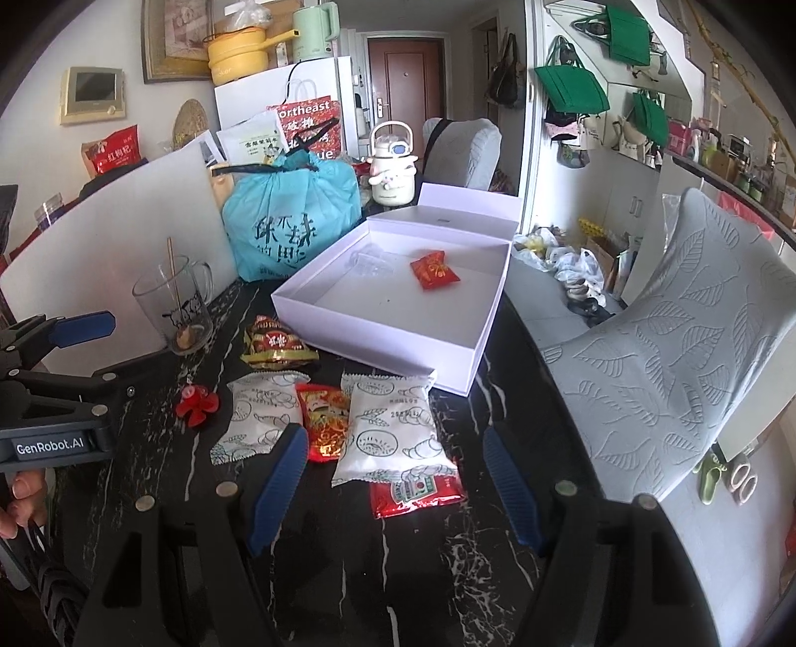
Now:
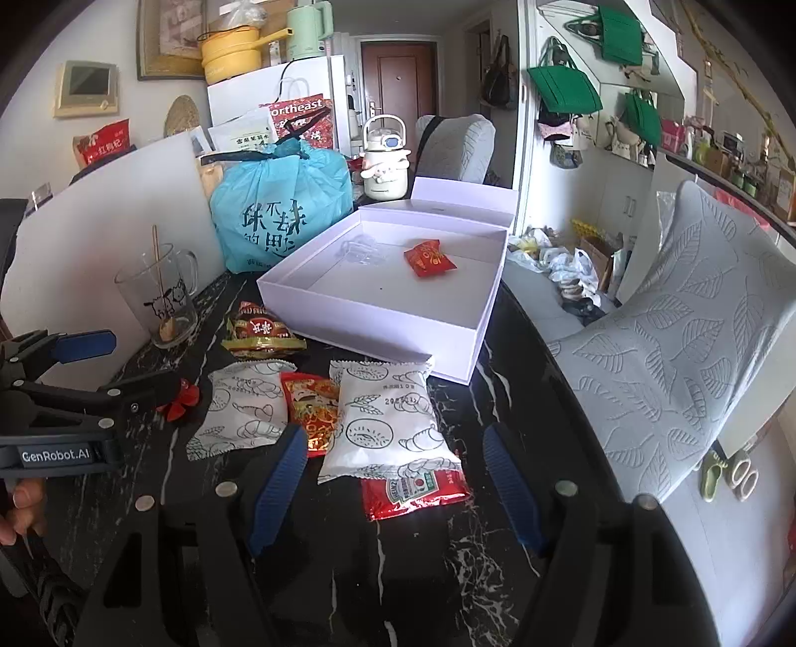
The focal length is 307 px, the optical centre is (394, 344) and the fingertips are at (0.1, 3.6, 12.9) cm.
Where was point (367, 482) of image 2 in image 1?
[374, 485]
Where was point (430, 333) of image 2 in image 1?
[433, 349]
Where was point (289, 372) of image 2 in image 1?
[303, 383]
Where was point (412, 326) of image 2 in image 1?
[416, 343]
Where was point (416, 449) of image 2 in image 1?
[418, 457]
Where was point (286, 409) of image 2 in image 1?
[302, 418]
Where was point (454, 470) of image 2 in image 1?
[451, 475]
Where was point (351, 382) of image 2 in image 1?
[361, 396]
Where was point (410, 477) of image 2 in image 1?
[412, 481]
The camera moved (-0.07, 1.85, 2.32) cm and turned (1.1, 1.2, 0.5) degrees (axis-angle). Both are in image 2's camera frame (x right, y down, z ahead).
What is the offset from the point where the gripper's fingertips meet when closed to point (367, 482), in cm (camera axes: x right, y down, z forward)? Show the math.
Match in image 1: (374, 485)
Lens distortion: too large to triangulate
Estimated depth ~ 19.3 cm
Right of the camera ~ -1.9 cm
Down from the camera ~ 9.3 cm
Offset = (right, down, depth) - fingertips = (-1.9, 9.3, 19.3) - (0.1, 3.6, 12.9) = (-2.0, 5.7, 6.4) cm
Between the fingers? no
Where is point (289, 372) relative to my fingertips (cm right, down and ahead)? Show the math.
Match in image 1: (303, 383)
Lens distortion: too large to triangulate
Estimated depth ~ 25.0 cm
Right of the camera ~ -9.0 cm
Down from the camera ~ 2.3 cm
Offset = (right, down, depth) - fingertips = (-9.0, 2.3, 25.0) - (0.1, 3.6, 12.9) = (-9.1, -1.3, 12.1) cm
Between the fingers? no
